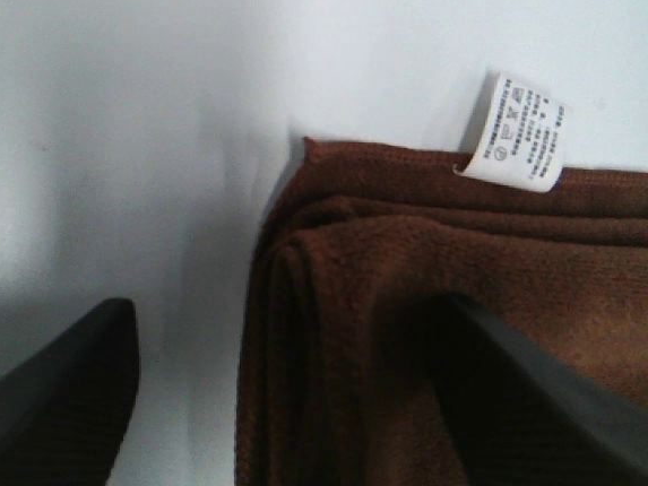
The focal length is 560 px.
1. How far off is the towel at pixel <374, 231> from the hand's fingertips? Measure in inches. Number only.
1.2
